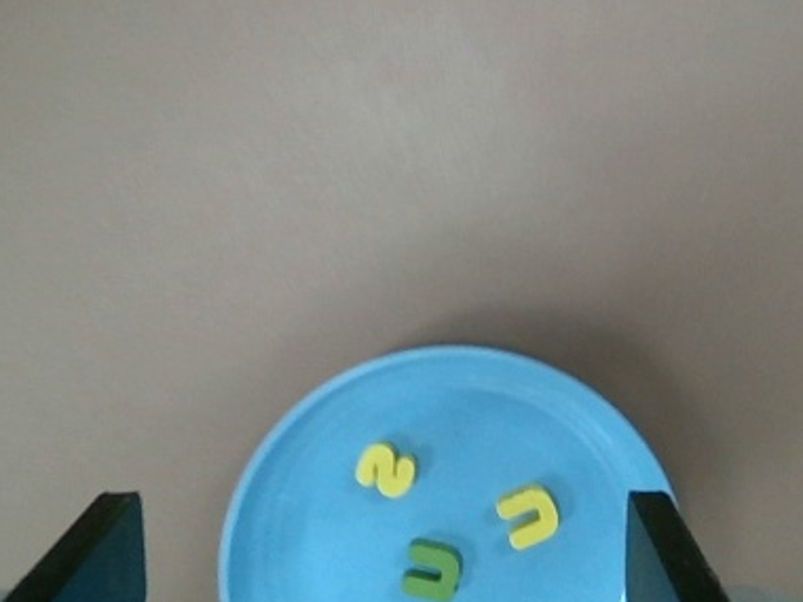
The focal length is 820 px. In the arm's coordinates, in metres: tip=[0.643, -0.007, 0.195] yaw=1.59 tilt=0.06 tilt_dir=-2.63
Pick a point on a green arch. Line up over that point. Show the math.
Green arch: at (434, 569)
Where the gripper would land: (430, 321)
Gap right in the image ≈ 0.000 m
Gap up in the image ≈ -0.110 m
Image right, in the arm's axes = (cos(yaw), sin(yaw)) = (cos(1.59), sin(1.59)) = (-0.019, 1.000)
Image up, in the arm's axes = (-sin(yaw), cos(yaw)) = (-1.000, -0.019)
Move = gap right × image right + gap up × image up = 0.000 × (-0.019, 1.000) + (-0.110) × (-1.000, -0.019) = (0.110, 0.002) m
New position = tip + move = (0.643, -0.007) + (0.110, 0.002) = (0.753, -0.005) m
Length of the move = √(0.110² + 0.002²) = 0.110 m
Lined up before the move (within 0.02 m)? 0.110 ≥ 0.02, so no
